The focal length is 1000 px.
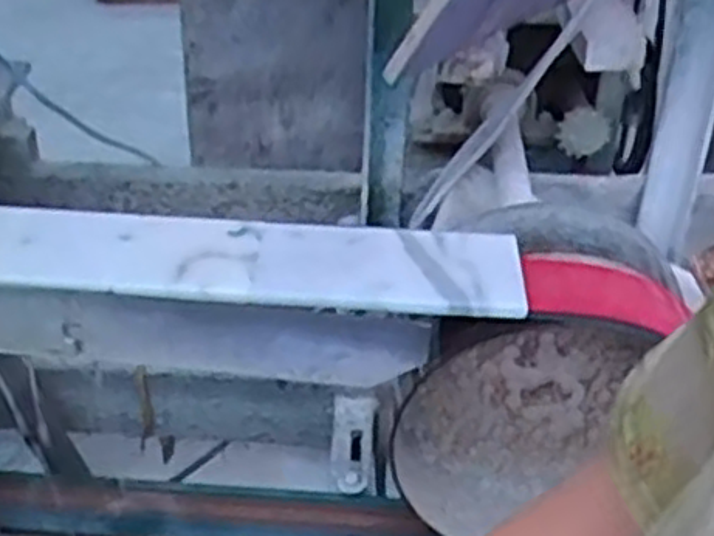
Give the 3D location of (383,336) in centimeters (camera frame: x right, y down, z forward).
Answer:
(1.9, 5.0, 72.2)

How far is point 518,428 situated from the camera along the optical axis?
0.90m

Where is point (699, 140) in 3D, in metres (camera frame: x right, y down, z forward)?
(0.424, -0.158, 1.258)

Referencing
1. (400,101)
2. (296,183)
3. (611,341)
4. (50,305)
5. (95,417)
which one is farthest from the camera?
(296,183)

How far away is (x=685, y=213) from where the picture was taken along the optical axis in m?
1.30

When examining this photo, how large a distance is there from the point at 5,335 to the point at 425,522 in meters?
0.41

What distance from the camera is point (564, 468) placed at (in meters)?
0.92

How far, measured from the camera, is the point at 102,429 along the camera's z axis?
112.7cm

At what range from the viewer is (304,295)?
28.73 inches

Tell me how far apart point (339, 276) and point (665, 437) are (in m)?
0.45

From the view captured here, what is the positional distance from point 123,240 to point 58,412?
41.2 centimetres

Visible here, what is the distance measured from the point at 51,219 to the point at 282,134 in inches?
33.65

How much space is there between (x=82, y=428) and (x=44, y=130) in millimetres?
460

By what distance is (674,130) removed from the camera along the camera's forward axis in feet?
4.17

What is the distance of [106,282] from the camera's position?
0.72 metres

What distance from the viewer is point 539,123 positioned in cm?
135.0

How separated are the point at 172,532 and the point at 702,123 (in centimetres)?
80.4

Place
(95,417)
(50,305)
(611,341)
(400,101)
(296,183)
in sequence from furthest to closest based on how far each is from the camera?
(296,183)
(400,101)
(95,417)
(611,341)
(50,305)

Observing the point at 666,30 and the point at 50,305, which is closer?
the point at 50,305

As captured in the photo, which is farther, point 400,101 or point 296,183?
point 296,183

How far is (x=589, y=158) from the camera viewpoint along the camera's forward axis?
1.41 metres

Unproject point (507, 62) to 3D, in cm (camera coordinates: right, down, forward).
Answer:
(18.8, -25.7, 126.4)

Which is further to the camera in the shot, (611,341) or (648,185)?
(648,185)
